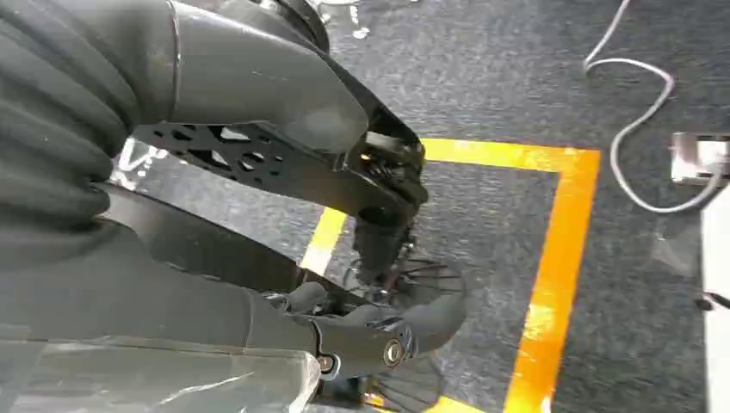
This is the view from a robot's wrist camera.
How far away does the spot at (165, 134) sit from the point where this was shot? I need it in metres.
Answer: About 0.290 metres.
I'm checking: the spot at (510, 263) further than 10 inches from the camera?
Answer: Yes.
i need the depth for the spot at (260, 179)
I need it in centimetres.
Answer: I'd say 32.5 centimetres.
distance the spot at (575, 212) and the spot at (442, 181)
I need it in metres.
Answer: Somewhere around 0.248 metres.
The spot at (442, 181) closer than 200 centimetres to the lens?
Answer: Yes.
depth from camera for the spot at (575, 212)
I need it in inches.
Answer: I'd estimate 25.7 inches.
